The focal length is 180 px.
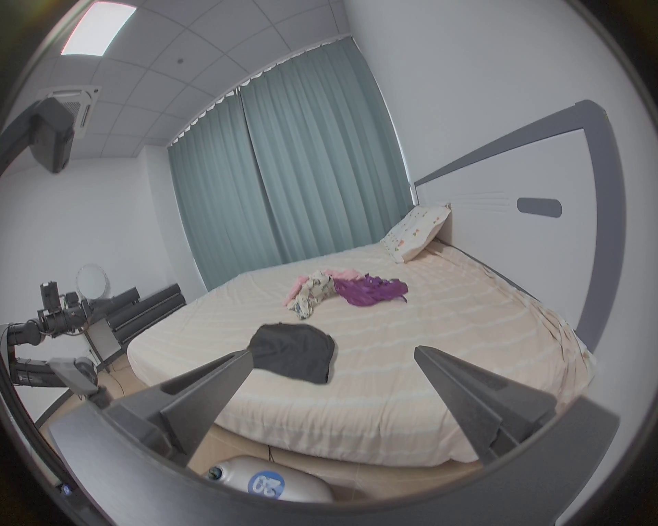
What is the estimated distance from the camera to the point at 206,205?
2248 millimetres

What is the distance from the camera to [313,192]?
1.896 metres

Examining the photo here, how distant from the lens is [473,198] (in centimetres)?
56.3

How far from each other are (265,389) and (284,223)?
191.5 centimetres

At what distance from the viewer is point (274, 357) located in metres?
0.460

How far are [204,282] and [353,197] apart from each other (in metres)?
2.774

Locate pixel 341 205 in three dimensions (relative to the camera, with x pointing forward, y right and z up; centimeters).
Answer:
(187.4, 14.1, 63.2)

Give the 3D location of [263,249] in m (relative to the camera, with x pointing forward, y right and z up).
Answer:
(2.242, -0.852, 0.193)

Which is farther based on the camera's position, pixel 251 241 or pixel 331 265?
pixel 251 241

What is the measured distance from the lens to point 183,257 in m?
2.397

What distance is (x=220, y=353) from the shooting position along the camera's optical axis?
560mm

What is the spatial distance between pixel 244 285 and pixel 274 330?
1.019 m

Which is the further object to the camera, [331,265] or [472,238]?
[331,265]

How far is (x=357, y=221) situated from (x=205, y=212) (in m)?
2.224

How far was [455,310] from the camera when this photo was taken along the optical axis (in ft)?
1.484

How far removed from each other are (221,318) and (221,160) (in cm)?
221.9

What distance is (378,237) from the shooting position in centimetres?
191.1

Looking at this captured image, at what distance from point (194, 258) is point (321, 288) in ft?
9.598

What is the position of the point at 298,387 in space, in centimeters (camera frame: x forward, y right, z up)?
(36.4, -7.0, -29.0)

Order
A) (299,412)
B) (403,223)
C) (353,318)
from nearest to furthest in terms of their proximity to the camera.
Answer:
(299,412)
(353,318)
(403,223)

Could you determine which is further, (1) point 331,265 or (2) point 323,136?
(2) point 323,136

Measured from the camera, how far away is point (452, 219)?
79.9 cm

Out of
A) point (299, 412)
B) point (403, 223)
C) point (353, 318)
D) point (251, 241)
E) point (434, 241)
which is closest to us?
point (299, 412)
